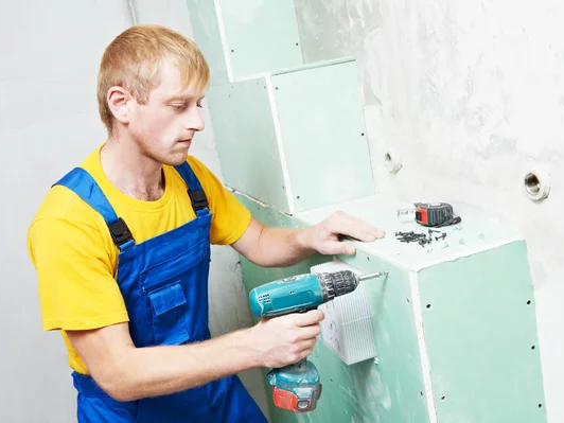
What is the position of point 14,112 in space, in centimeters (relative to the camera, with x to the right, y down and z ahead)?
(-92, -34, 201)

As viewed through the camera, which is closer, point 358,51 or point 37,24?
point 358,51

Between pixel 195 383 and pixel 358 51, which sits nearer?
pixel 195 383

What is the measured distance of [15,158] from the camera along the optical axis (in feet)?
6.73

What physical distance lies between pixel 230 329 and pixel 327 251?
1237mm

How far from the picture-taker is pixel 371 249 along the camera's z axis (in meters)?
1.20

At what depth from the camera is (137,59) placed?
1265 mm

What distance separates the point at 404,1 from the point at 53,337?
5.75 ft

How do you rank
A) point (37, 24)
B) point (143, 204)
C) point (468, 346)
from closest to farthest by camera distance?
1. point (468, 346)
2. point (143, 204)
3. point (37, 24)

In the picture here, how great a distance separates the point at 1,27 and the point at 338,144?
4.05ft

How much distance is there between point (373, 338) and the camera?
4.18 ft

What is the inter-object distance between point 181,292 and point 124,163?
13.2 inches

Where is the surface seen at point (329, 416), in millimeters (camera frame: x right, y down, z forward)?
(136, 590, 1690)

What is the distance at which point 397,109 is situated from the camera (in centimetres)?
140

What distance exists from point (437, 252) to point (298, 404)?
1.43ft

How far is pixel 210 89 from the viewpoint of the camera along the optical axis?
2.07m

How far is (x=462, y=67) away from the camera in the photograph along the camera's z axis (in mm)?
1143

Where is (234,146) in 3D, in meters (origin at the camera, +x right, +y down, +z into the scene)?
(-0.16, -0.22, 1.97)

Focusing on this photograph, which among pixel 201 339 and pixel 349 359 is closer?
pixel 349 359

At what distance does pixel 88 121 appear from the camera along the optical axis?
83.0 inches

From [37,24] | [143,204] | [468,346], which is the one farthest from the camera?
[37,24]

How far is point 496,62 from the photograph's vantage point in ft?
3.46

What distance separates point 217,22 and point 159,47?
52 centimetres
